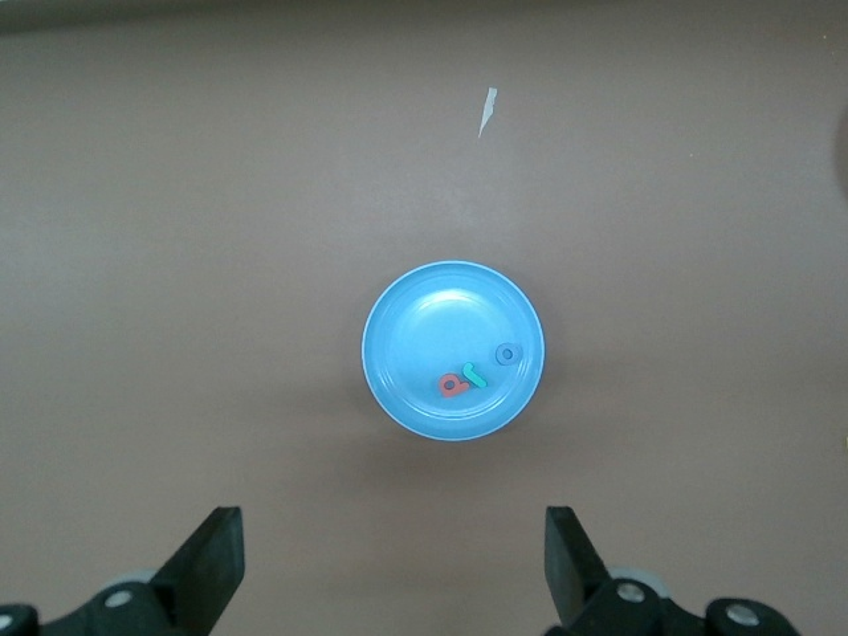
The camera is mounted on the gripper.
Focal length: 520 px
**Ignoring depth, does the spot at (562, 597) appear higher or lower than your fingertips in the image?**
lower

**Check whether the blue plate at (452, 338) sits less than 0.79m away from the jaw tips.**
yes

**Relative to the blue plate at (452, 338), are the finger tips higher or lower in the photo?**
lower

